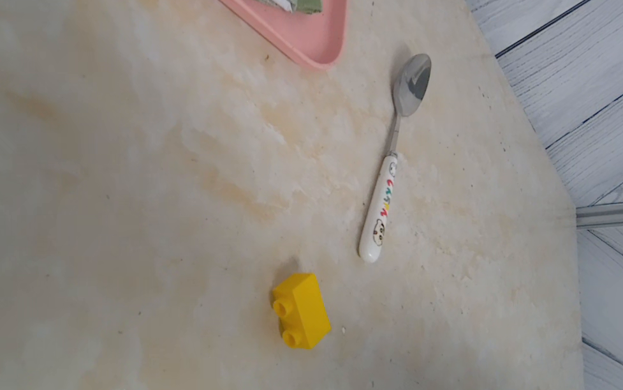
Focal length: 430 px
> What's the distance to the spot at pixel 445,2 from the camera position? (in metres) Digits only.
0.486
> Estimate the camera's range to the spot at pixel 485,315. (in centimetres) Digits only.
46.0
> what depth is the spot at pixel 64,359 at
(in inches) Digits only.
5.5
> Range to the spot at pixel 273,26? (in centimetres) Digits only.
24.7
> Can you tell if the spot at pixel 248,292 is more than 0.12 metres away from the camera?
yes
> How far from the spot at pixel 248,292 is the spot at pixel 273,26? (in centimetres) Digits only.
14.1
